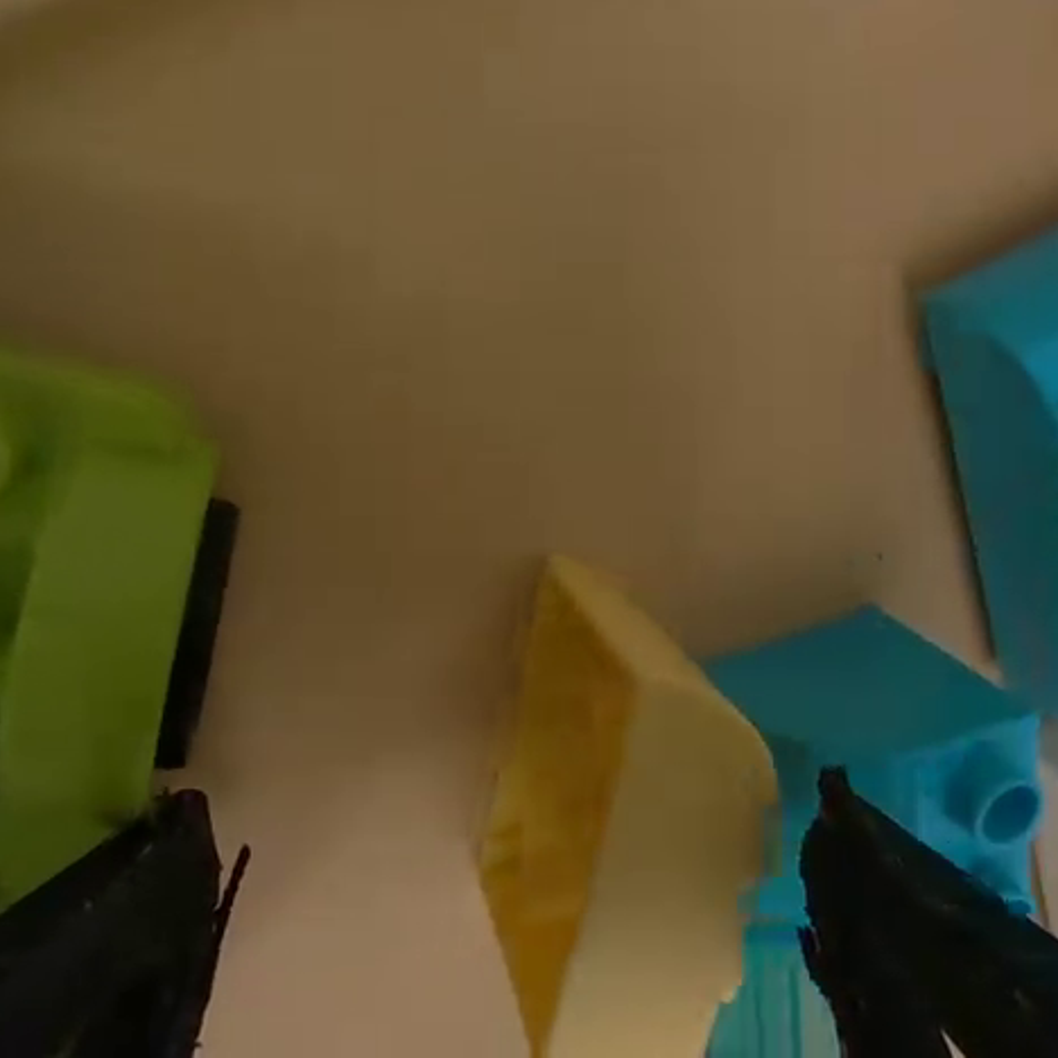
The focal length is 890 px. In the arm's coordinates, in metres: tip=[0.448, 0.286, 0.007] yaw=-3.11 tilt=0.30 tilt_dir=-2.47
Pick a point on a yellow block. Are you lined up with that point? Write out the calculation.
Yellow block: at (652, 844)
Where the gripper would land: (506, 841)
Error right in the picture ≈ 0.012 m
Error up in the picture ≈ 0.007 m
Picture right, in the arm's axes = (cos(yaw), sin(yaw)) = (cos(-3.11), sin(-3.11)) = (-1.000, -0.032)
Picture up, in the arm's axes = (-sin(yaw), cos(yaw)) = (0.032, -1.000)
Move = error right × picture right + error up × picture up = 0.012 × (-1.000, -0.032) + 0.007 × (0.032, -1.000) = (-0.012, -0.007) m
New position = tip + move = (0.448, 0.286) + (-0.012, -0.007) = (0.436, 0.279) m
Length of the move = √((-0.012)² + (-0.007)²) = 0.014 m
Lined up (within 0.02 m)? 0.014 < 0.02, so yes
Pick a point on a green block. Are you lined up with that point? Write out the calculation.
Green block: at (102, 631)
Where the gripper would land: (506, 841)
Error right in the picture ≈ -0.036 m
Error up in the picture ≈ 0.029 m
Picture right, in the arm's axes = (cos(yaw), sin(yaw)) = (cos(-3.11), sin(-3.11)) = (-1.000, -0.032)
Picture up, in the arm's axes = (-sin(yaw), cos(yaw)) = (0.032, -1.000)
Move = error right × picture right + error up × picture up = -0.036 × (-1.000, -0.032) + 0.029 × (0.032, -1.000) = (0.037, -0.028) m
New position = tip + move = (0.448, 0.286) + (0.037, -0.028) = (0.485, 0.258) m
Length of the move = √(0.037² + (-0.028)²) = 0.046 m
Lined up (within 0.02 m)? 0.046 ≥ 0.02, so no
